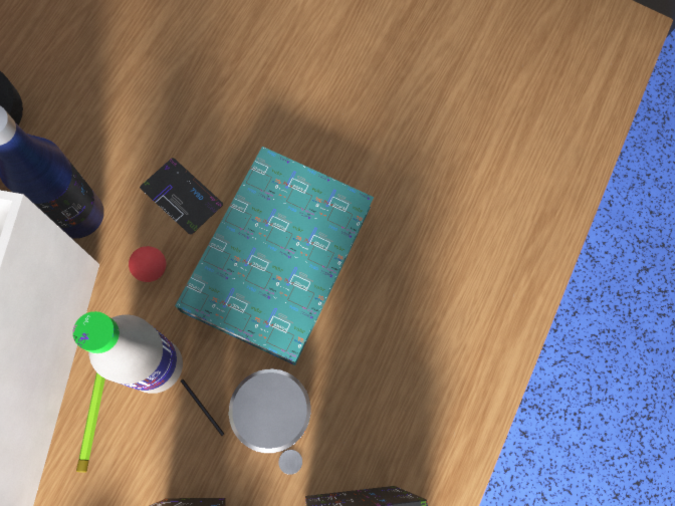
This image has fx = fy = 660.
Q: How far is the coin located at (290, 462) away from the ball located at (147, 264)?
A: Approximately 26.2 cm.
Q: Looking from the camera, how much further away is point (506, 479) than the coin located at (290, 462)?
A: Point (506, 479) is farther by 88.4 cm.
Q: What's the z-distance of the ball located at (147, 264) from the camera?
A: 71.8 cm, roughly.
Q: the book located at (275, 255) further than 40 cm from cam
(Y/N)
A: Y
